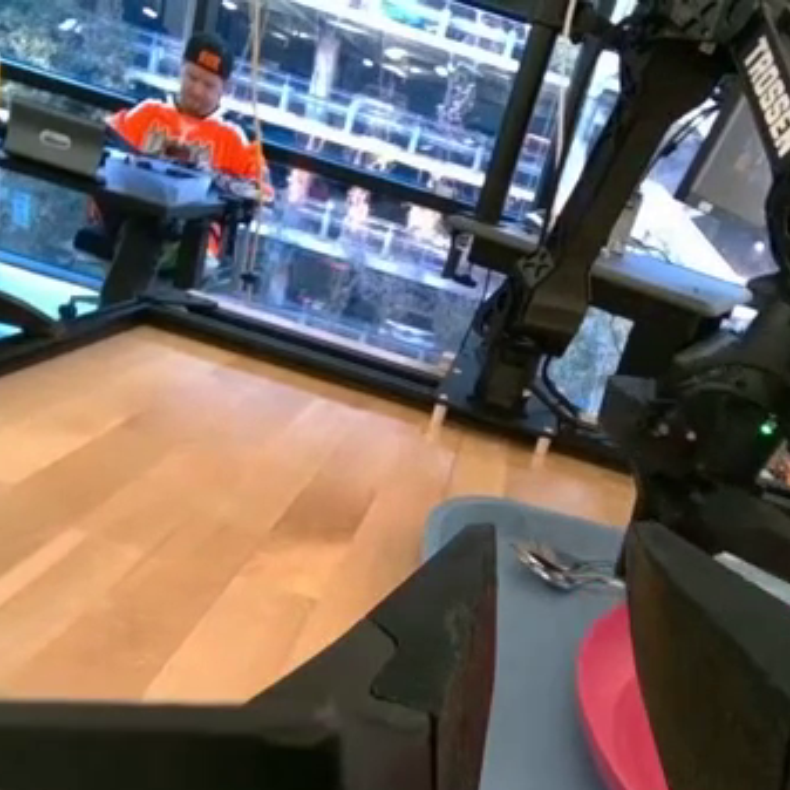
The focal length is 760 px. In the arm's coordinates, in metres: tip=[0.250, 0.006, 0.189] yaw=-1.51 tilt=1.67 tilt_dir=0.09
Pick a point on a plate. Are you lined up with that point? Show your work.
Plate: at (613, 713)
Going straight down, the gripper lands: below the image
Error right in the image ≈ 0.110 m
Error up in the image ≈ 0.237 m
Image right, in the arm's axes = (cos(yaw), sin(yaw)) = (cos(-1.51), sin(-1.51)) = (0.061, -0.998)
Image up, in the arm's axes = (-sin(yaw), cos(yaw)) = (0.998, 0.061)
Move = error right * image right + error up * image up = 0.110 * (0.061, -0.998) + 0.237 * (0.998, 0.061) = (0.243, -0.095) m
Target = tip + move = (0.250, 0.006) + (0.243, -0.095) = (0.493, -0.089) m
Length of the move = sqrt(0.243^2 + (-0.095)^2) = 0.261 m
Lined up (within 0.02 m)? 0.261 >= 0.02, so no
